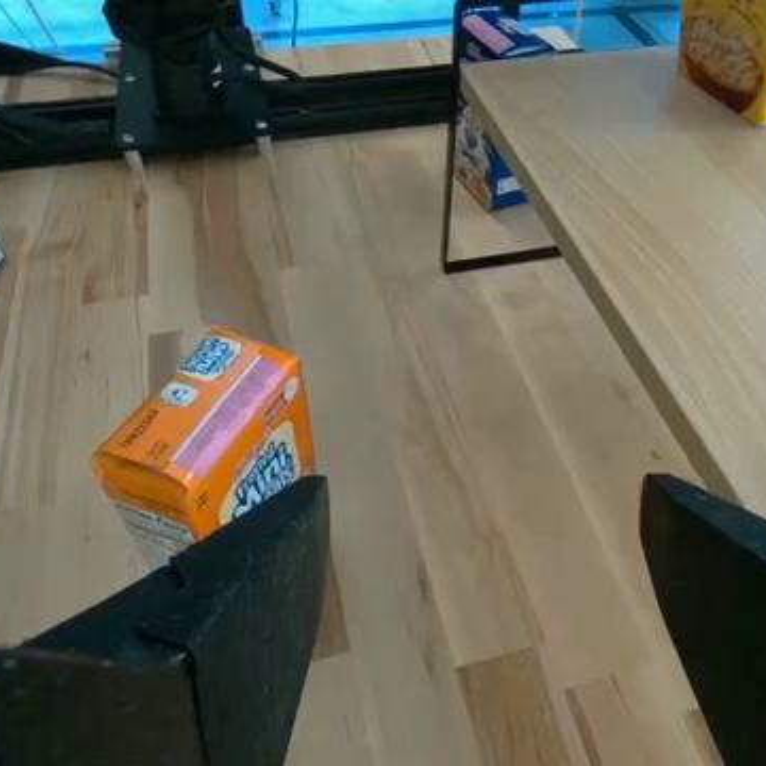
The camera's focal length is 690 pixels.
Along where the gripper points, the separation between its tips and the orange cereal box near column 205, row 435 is 121 mm.
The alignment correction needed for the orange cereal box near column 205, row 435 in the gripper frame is 88 mm left and 45 mm down.
